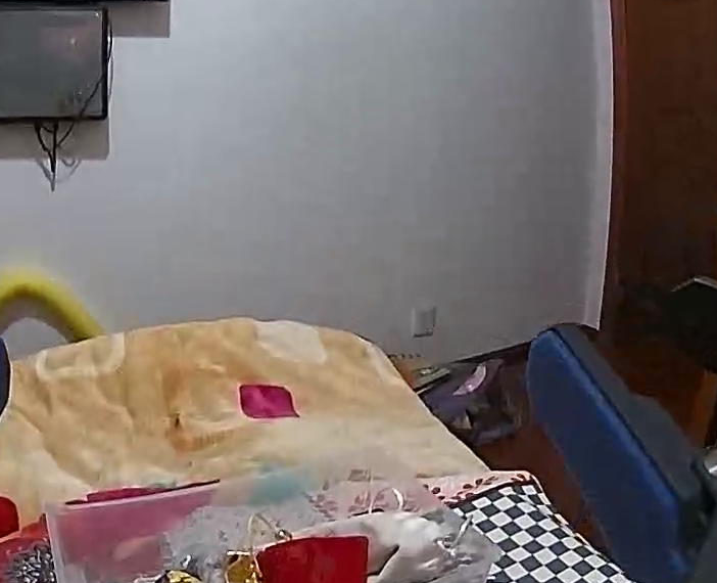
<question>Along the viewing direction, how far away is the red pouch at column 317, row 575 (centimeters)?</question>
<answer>Approximately 34 centimeters.</answer>
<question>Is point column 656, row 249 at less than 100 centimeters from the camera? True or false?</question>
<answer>false</answer>
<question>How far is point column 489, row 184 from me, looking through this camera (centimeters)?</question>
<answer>Approximately 218 centimeters.</answer>
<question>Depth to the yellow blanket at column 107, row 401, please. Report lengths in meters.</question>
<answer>It's roughly 0.88 meters from the lens.</answer>
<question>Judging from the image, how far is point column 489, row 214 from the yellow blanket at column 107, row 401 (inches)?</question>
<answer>About 64 inches, straight-line.</answer>
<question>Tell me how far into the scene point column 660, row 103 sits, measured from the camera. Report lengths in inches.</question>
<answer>The depth is 83 inches.</answer>
